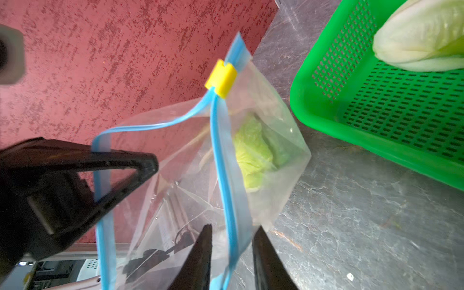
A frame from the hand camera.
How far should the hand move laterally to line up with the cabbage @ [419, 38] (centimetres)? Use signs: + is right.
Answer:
21.7
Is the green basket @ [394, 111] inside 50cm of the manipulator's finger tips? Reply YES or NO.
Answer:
YES
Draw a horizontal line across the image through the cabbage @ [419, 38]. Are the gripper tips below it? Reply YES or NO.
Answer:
YES
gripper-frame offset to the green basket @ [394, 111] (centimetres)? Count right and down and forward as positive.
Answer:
23.0, -2.2, 16.1
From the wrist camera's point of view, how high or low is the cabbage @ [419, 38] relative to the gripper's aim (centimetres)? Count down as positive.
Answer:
-10.3
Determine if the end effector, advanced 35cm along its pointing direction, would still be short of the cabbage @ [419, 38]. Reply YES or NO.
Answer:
NO
